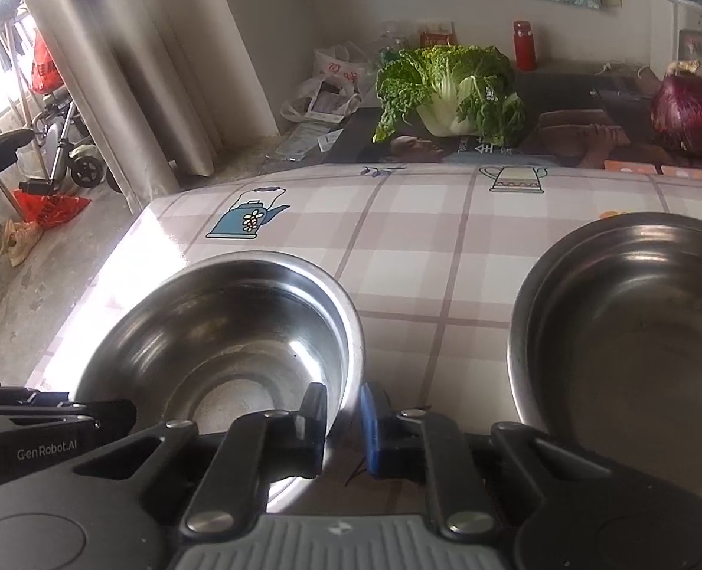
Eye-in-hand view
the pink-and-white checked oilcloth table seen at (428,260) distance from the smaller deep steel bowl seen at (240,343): 5.1 inches.
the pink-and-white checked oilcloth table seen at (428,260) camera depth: 10.7 inches.
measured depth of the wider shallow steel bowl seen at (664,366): 6.9 inches.
